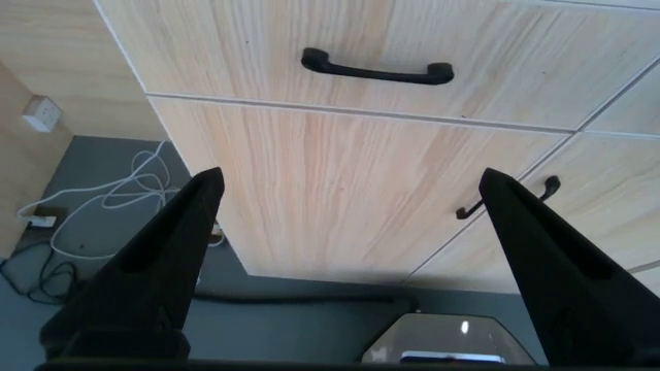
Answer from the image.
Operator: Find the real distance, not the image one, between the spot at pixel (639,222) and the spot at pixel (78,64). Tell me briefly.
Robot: Approximately 1217 mm.
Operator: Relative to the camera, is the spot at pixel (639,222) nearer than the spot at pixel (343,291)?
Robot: Yes
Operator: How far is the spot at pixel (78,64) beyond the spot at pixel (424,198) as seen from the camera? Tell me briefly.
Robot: My estimate is 358 mm.
